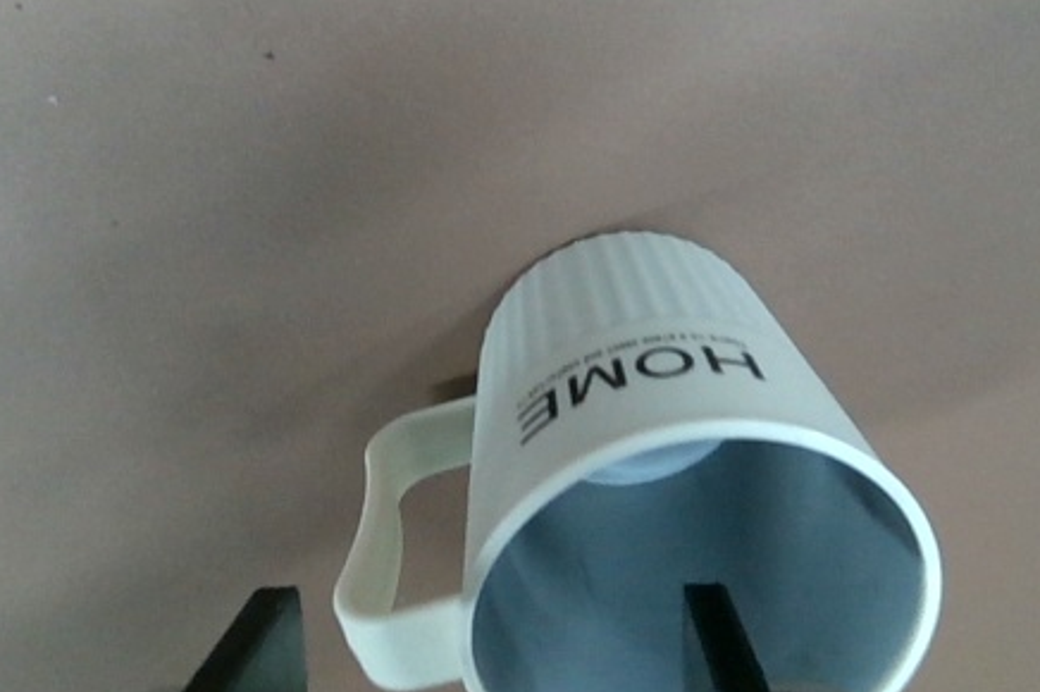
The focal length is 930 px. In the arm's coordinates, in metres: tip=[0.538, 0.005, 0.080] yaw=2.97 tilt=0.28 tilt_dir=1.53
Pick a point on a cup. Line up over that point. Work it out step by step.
Cup: pixel (681, 521)
Where the gripper would land: (493, 619)
Gap right in the image ≈ 0.045 m
Gap up in the image ≈ -0.026 m (measured in the arm's xy plane; from this camera angle, the point appears above the landing spot)
Image right, in the arm's axes = (cos(yaw), sin(yaw)) = (cos(2.97), sin(2.97)) = (-0.985, 0.171)
Image up, in the arm's axes = (-sin(yaw), cos(yaw)) = (-0.171, -0.985)
Move = gap right × image right + gap up × image up = 0.045 × (-0.985, 0.171) + (-0.026) × (-0.171, -0.985) = (-0.040, 0.033) m
New position = tip + move = (0.538, 0.005) + (-0.040, 0.033) = (0.498, 0.038) m
Distance to move = √((-0.040)² + 0.033²) = 0.052 m
Lined up already (within 0.02 m)? 0.052 ≥ 0.02, so no
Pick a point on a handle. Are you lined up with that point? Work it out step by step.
Handle: pixel (394, 542)
Where the gripper would land: (493, 619)
Gap right in the image ≈ -0.024 m
Gap up in the image ≈ -0.016 m (measured in the arm's xy plane; from this camera angle, the point appears above the landing spot)
Image right, in the arm's axes = (cos(yaw), sin(yaw)) = (cos(2.97), sin(2.97)) = (-0.985, 0.171)
Image up, in the arm's axes = (-sin(yaw), cos(yaw)) = (-0.171, -0.985)
Move = gap right × image right + gap up × image up = -0.024 × (-0.985, 0.171) + (-0.016) × (-0.171, -0.985) = (0.026, 0.012) m
New position = tip + move = (0.538, 0.005) + (0.026, 0.012) = (0.564, 0.017) m
Distance to move = √(0.026² + 0.012²) = 0.029 m
Lined up (within 0.02 m)? 0.029 ≥ 0.02, so no
